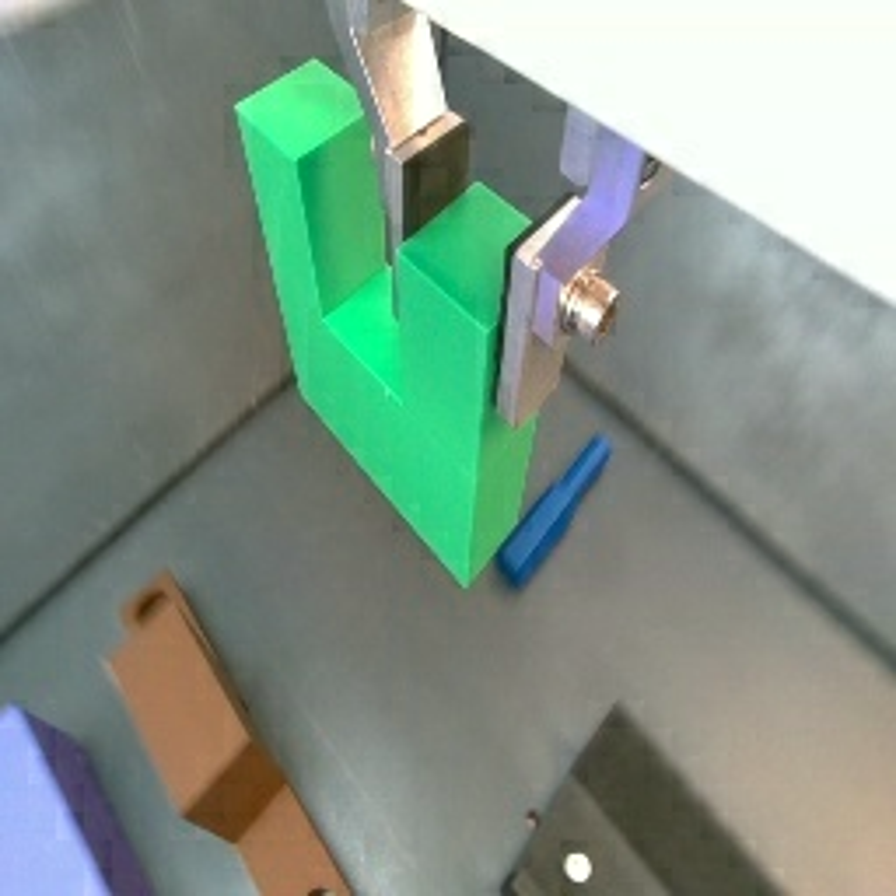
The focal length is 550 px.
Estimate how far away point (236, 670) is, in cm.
31.7
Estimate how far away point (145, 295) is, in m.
0.34
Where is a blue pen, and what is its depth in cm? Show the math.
Position in the image: (551, 519)
Opposite edges: (505, 576), (608, 439)
Apparent span = √((608 - 505)² + (576 - 439)²) = 171 px
True span ≈ 10.4 cm
Depth = focal length × true span / apparent span = 550 × 10.4 / 171 = 33.5 cm
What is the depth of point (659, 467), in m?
0.38
